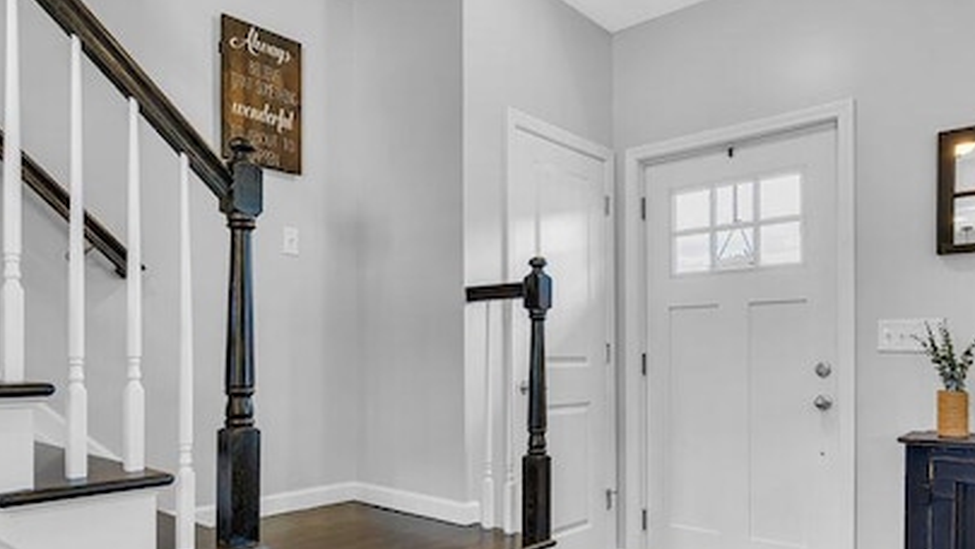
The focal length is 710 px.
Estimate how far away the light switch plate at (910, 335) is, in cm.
286.9
